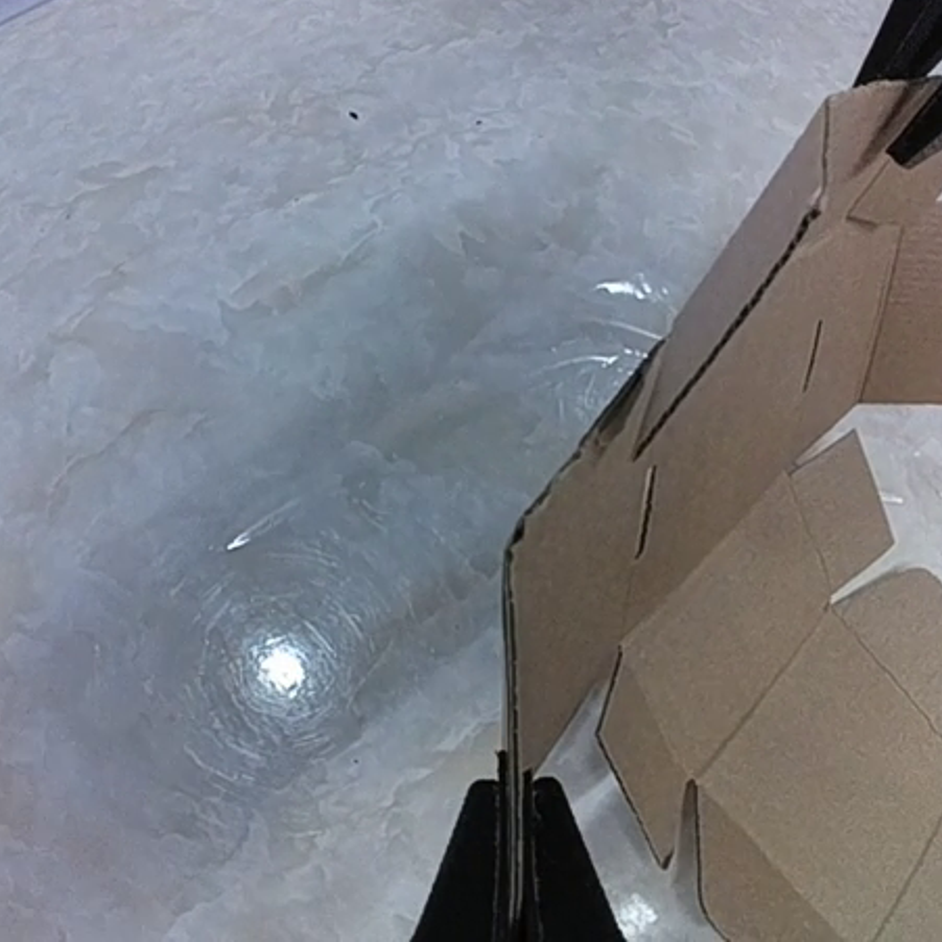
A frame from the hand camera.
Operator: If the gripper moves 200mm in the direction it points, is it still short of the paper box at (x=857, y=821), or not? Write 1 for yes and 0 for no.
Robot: 0
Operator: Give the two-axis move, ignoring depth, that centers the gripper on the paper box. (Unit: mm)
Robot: Right 133mm; down 144mm.
